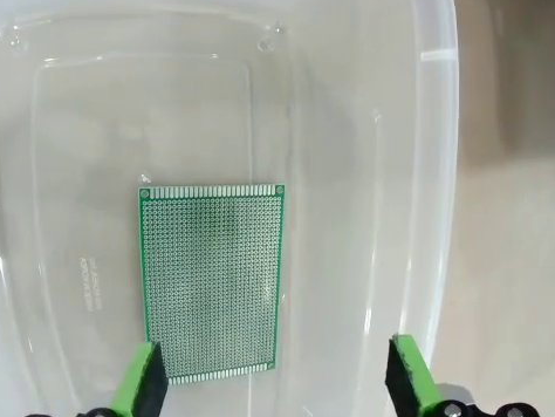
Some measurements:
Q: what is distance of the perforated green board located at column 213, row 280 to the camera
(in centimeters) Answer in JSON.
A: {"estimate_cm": 23.5}
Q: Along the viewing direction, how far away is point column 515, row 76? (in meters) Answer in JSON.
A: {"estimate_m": 0.297}
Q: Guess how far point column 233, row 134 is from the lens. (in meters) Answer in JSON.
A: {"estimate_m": 0.223}
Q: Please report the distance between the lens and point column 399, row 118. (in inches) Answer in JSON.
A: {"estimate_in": 6.7}
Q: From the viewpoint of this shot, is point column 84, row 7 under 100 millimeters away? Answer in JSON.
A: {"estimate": false}
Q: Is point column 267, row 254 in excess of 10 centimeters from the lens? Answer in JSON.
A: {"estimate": true}
